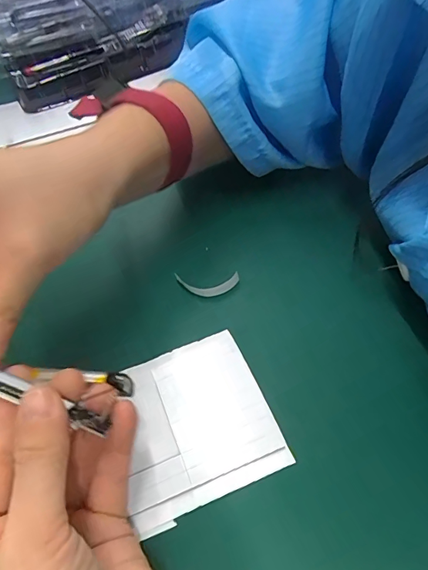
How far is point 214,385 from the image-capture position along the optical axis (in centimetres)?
22.8

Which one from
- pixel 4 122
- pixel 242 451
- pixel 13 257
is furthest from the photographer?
pixel 4 122

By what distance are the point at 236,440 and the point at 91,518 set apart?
0.245 feet

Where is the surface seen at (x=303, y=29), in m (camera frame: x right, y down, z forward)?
(0.052, -0.148, 0.246)

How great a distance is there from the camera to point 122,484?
0.584 feet

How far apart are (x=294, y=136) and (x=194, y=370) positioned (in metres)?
0.160

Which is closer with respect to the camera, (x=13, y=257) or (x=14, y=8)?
(x=13, y=257)

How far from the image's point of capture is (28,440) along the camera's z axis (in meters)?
0.150

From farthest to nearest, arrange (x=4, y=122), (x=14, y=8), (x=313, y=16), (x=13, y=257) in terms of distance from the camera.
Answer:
(x=4, y=122)
(x=14, y=8)
(x=313, y=16)
(x=13, y=257)

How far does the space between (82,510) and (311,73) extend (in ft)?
0.824

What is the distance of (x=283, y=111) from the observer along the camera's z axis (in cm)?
25.5

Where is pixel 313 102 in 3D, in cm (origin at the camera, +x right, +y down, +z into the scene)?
(5.9, -10.8, 25.1)

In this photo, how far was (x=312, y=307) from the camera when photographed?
260 millimetres

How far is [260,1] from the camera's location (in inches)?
10.42

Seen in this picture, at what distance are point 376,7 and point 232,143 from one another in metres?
0.101

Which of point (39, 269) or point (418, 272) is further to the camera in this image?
point (418, 272)

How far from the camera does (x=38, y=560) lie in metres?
0.128

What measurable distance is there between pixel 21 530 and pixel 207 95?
22.7cm

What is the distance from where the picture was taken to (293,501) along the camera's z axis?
20.6 centimetres

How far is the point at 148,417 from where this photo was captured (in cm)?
22.0

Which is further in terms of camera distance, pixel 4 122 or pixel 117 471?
pixel 4 122

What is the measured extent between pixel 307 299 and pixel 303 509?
11.6 cm

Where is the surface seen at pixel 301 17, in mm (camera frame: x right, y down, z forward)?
(51, -156, 248)
